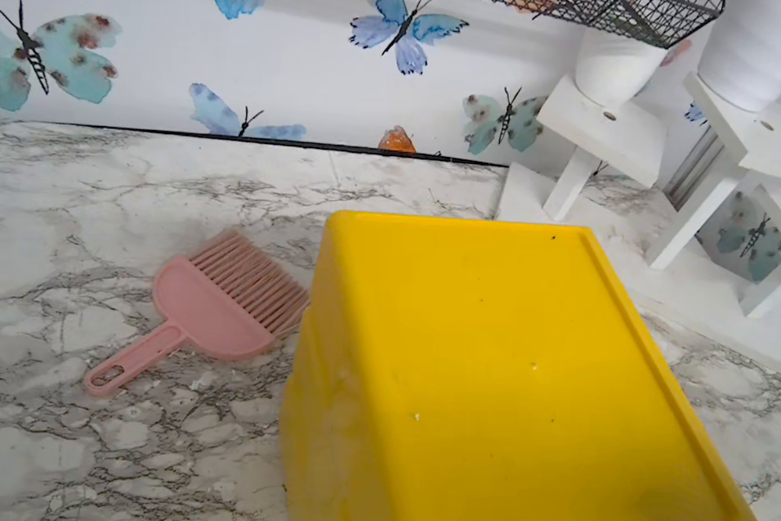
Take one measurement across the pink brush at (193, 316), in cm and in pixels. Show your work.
Physical size ~ 17.6 cm
Endpoints: (90, 370), (284, 271)
Apparent size = sqrt((284 - 90)**2 + (370 - 271)**2) = 218 px
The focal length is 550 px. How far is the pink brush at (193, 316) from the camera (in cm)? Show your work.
Depth = focal length * physical size / apparent size = 550 * 17.6 / 218 = 44.4 cm
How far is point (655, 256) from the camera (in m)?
0.752
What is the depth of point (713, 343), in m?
0.732
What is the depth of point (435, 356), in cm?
26.0
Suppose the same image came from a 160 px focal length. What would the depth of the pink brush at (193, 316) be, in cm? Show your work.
Depth = focal length * physical size / apparent size = 160 * 17.6 / 218 = 12.9 cm
